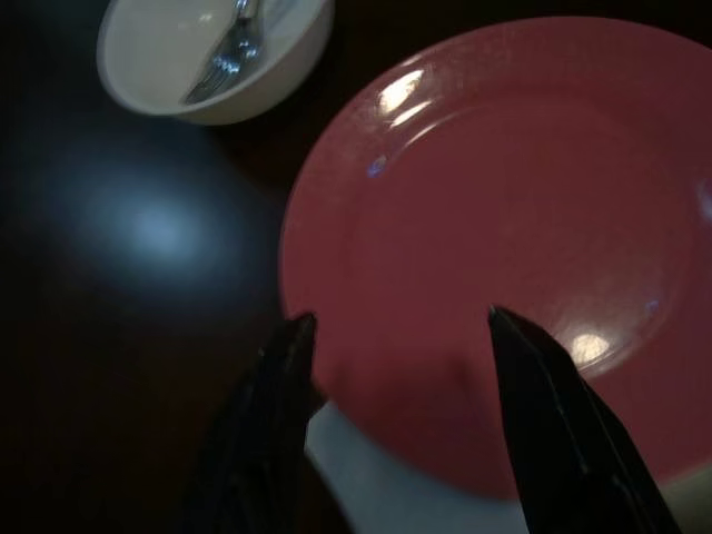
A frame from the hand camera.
> Can you tell how far the point at <201, 342> is from the camera?
~0.235m
> What is the depth value of the point at <130, 89>?
~0.266m
> Guess how far the point at <453, 476> is from the lens.
~0.162m
> How far off is the point at <362, 318> from whoever took this picture?
~0.201m
> depth of the point at <414, 472>
~0.170m
